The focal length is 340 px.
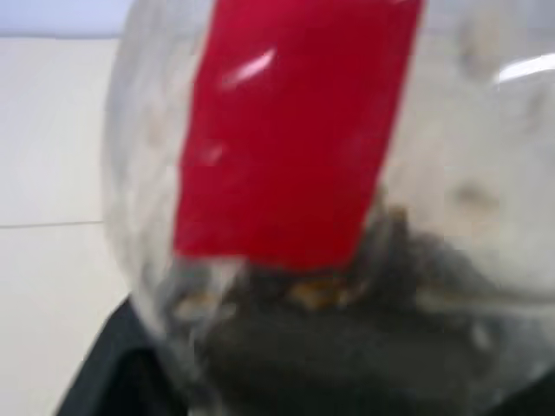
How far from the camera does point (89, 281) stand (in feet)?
0.555

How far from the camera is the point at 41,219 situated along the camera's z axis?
0.670 feet

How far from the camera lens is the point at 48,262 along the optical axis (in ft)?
0.588

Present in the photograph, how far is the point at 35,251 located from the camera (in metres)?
0.185

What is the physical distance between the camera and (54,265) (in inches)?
6.98

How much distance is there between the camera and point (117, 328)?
0.218ft

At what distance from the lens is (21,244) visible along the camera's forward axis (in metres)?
0.189

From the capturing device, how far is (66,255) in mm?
183

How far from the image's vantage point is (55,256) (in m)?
0.182
